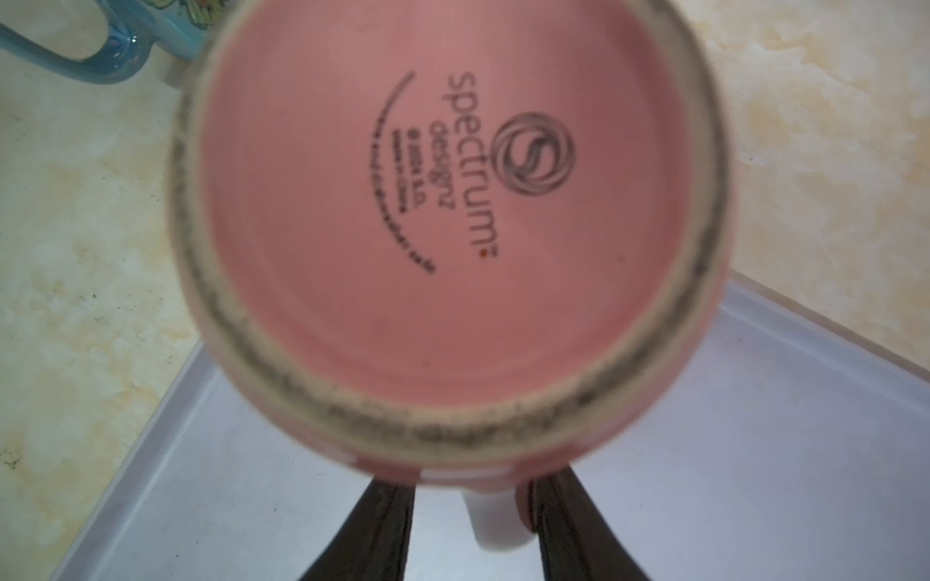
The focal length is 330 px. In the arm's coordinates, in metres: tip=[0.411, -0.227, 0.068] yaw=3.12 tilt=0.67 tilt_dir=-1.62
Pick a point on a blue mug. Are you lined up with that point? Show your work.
Blue mug: at (172, 22)
Going straight down, the gripper lands at: (467, 423)
Offset right in the image: about -0.134 m
Offset up in the image: about 0.168 m
Image right, in the arm's axes = (cos(yaw), sin(yaw)) = (cos(3.12), sin(3.12)) = (-1.000, 0.022)
Image up, in the arm's axes = (-sin(yaw), cos(yaw)) = (-0.022, -1.000)
Move = offset right * image right + offset up * image up = -0.134 * (-1.000, 0.022) + 0.168 * (-0.022, -1.000) = (0.130, -0.171) m
New position = tip + move = (0.411, -0.227) + (0.130, -0.171) = (0.541, -0.398) m
Length of the move = sqrt(0.130^2 + (-0.171)^2) = 0.215 m
Lined up (within 0.02 m)? 0.215 >= 0.02, so no
